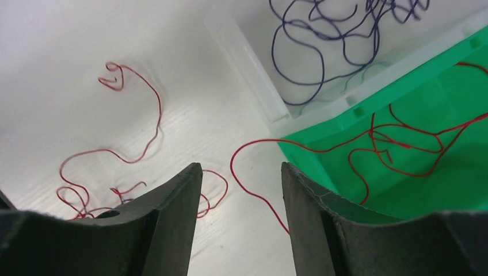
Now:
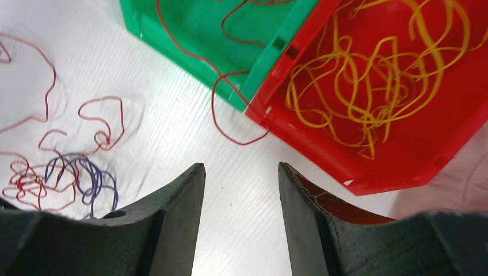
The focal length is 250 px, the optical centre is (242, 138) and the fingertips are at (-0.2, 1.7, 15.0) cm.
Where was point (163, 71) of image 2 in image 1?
[268, 164]
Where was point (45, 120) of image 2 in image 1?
[130, 161]
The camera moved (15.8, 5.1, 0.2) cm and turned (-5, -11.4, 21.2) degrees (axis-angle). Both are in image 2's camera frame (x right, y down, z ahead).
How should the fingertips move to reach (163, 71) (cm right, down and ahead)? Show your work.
Match in image 1: (268, 164)
Lens distortion: small
Corrected for the turn = (268, 164) rotated by (5, 11.4, -21.2) degrees = (323, 122)
Disparity in x = 323 − 163 = 160 px
Pixels from centre = 323 − 242 = 81 px
Depth = (focal length × move right − pixels from centre × move ahead) / disparity = (250 × 15.8 − 81 × 0.2) / 160 = (3950 − 16.2) / 160 = 3933.8 / 160 = 24.6 cm
Right of the camera = (x − centre x) × depth / focal length = (163 − 242) × 24.6 / 250 = -7.8 cm
Down from the camera = (y − centre y) × depth / focal length = (71 − 138) × 24.6 / 250 = -6.6 cm
From the fingertips = (right, down, depth) − fingertips = (-7.8, -6.6, 24.6) − (-0.2, 1.7, 15.0) = (-7.6, -8.3, 9.6) cm
Between the fingers? no
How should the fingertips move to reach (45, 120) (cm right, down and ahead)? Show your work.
Match in image 1: (130, 161)
Lens distortion: small
Corrected for the turn = (130, 161) rotated by (5, 11.4, -21.2) degrees = (196, 166)
Disparity in x = 196 − 45 = 151 px
Pixels from centre = 196 − 242 = -46 px
Depth = (focal length × move right − pixels from centre × move ahead) / disparity = (250 × 15.8 − (-46) × 0.2) / 151 = (3950 − (-9.2)) / 151 = 3959.2 / 151 = 26.2 cm
Right of the camera ≈ -21.0 cm
Down from the camera ≈ -2.0 cm
From the fingertips = (right, down, depth) − fingertips = (-21.0, -2.0, 26.2) − (-0.2, 1.7, 15.0) = (-20.8, -3.7, 11.2) cm
Between the fingers? no
